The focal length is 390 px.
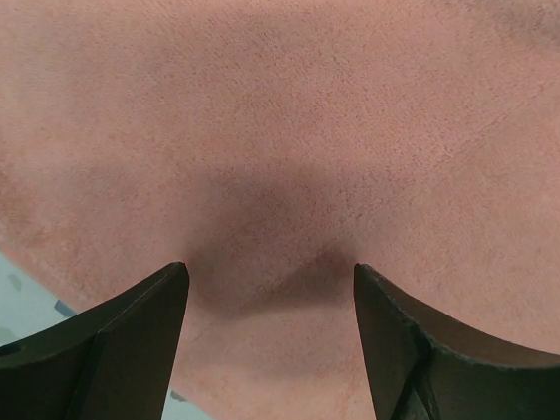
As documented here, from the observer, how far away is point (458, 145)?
0.142 metres

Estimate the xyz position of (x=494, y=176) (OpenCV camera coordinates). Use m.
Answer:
(0.083, -0.013, 0.146)

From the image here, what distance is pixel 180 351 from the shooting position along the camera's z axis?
173 millimetres

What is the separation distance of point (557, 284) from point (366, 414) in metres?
0.105

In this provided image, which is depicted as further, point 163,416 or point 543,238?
point 163,416

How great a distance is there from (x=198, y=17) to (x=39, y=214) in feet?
0.316

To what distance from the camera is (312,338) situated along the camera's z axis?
0.171m

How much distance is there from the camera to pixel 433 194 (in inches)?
5.86

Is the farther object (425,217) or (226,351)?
(226,351)

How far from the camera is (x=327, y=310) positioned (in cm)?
16.6

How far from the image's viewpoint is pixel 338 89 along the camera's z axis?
0.446ft

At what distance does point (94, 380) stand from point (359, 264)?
102mm

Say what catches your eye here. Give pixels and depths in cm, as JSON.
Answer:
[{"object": "cloth", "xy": [294, 114], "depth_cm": 13.9}]

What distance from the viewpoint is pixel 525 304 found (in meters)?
0.166

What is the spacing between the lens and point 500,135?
141 millimetres

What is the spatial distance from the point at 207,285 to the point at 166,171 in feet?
0.163

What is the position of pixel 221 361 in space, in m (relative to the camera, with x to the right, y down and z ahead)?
(-0.026, 0.068, 0.175)

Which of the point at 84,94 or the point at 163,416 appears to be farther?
the point at 163,416
